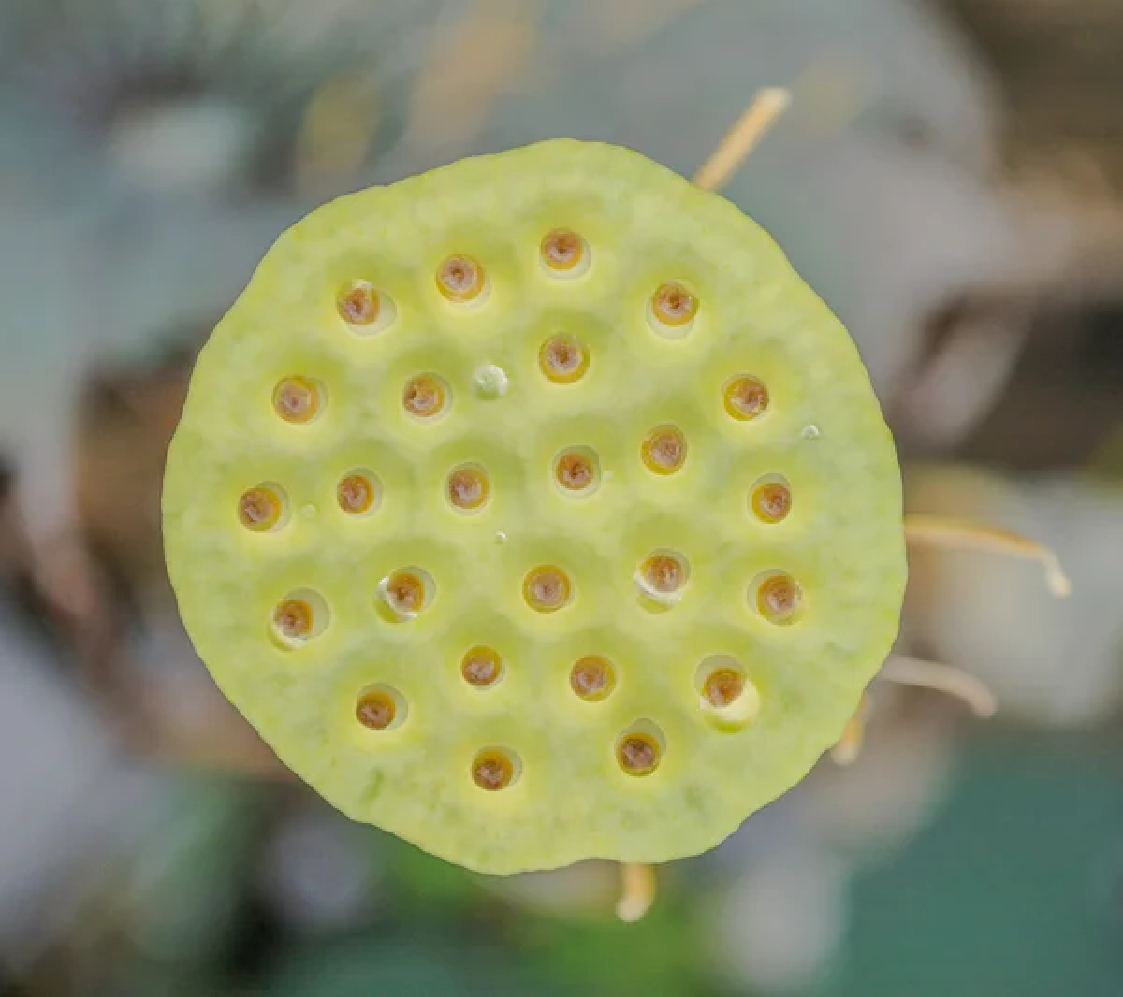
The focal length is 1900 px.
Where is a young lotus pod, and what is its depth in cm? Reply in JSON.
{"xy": [539, 511], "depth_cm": 20.8}
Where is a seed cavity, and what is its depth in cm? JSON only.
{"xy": [727, 693], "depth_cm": 21.2}
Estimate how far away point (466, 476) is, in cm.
20.9
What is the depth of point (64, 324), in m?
0.265
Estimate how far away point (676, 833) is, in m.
0.212
